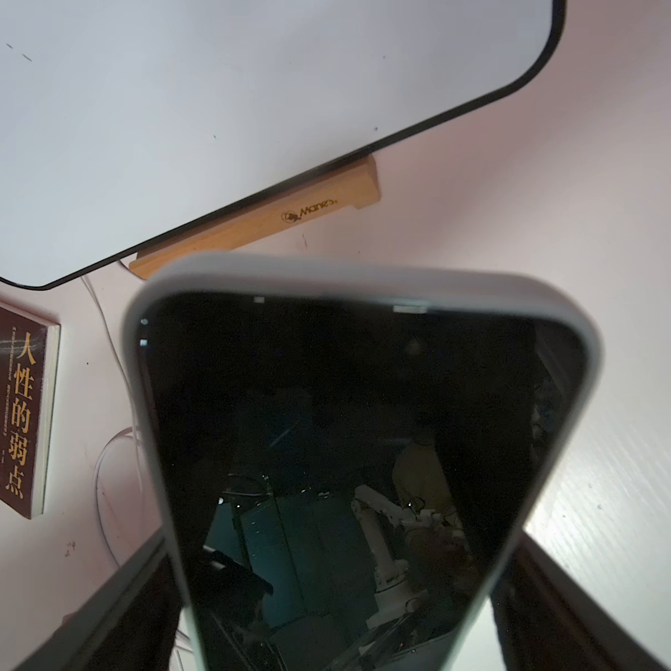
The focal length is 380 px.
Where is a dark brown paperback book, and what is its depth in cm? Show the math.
Position in the image: (12, 341)
Edges: (0, 499), (15, 307)
Size in pixels = √((15 − 0)² + (499 − 307)²) = 193 px
Physical size ≈ 21.4 cm
Distance from the camera = focal length × physical size ÷ size in pixels = 380 × 21.4 ÷ 193 = 42.1 cm
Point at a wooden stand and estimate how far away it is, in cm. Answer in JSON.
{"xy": [351, 185], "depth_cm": 21.8}
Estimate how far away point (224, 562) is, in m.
0.079
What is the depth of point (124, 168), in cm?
22.5
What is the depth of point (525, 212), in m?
0.234
